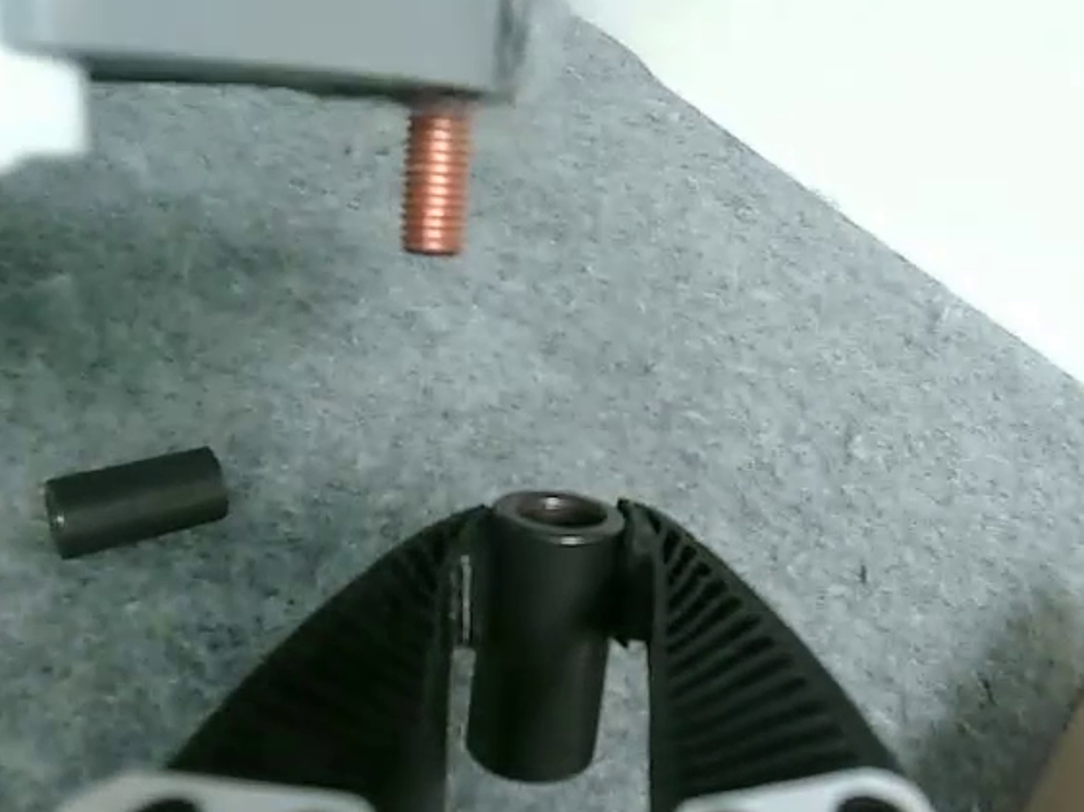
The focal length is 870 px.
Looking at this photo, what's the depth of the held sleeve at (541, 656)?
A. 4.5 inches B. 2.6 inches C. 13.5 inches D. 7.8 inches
A
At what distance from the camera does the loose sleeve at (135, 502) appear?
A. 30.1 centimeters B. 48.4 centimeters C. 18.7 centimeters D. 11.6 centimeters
C
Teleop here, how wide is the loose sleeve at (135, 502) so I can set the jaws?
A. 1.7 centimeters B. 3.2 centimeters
A
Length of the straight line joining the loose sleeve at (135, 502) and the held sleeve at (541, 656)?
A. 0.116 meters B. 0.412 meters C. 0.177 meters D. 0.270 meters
A
